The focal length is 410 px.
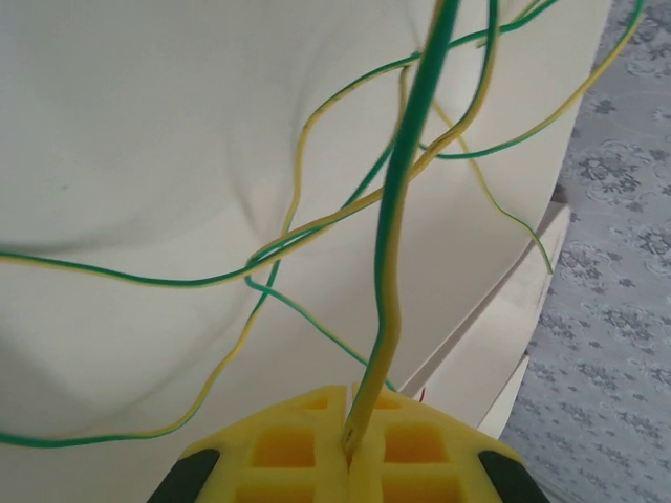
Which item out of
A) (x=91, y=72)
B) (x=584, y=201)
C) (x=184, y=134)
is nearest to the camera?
(x=91, y=72)

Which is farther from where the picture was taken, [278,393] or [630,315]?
[630,315]

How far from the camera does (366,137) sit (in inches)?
9.05

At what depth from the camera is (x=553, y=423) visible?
2.178ft

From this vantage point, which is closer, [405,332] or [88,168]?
[88,168]

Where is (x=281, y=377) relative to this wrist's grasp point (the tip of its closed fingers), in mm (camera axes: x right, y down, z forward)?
(-33, 33, 130)

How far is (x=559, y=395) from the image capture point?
60.3cm

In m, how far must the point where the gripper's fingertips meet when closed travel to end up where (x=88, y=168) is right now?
0.110

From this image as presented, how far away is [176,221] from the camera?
16.3cm

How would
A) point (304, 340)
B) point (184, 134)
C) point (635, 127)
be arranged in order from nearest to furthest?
point (184, 134) < point (304, 340) < point (635, 127)

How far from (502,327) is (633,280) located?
169 mm

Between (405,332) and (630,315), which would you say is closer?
(405,332)

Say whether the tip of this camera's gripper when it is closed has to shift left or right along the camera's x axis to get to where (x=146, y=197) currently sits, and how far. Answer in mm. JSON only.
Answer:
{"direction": "left", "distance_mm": 72}

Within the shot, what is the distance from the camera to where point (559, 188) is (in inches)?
15.44

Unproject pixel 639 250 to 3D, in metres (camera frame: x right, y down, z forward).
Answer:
(0.278, -0.001, 0.378)

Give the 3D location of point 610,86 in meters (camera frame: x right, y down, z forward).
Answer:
(0.206, -0.126, 0.310)

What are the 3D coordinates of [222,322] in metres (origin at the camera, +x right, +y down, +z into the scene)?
(-0.058, 0.034, 0.201)

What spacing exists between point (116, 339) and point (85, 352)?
0.038 feet

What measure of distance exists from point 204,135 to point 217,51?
0.030 metres

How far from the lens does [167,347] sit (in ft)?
0.596

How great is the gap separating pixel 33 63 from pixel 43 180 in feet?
0.108

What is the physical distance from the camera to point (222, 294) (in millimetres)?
195

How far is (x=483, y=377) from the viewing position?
51.1 cm

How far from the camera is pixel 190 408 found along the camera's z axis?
0.673 ft

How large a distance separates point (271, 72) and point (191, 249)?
0.264 feet

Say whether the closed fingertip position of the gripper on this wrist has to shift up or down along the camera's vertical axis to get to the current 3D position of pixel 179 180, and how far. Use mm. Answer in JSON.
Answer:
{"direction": "up", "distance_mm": 62}

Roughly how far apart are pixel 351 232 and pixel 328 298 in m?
0.043
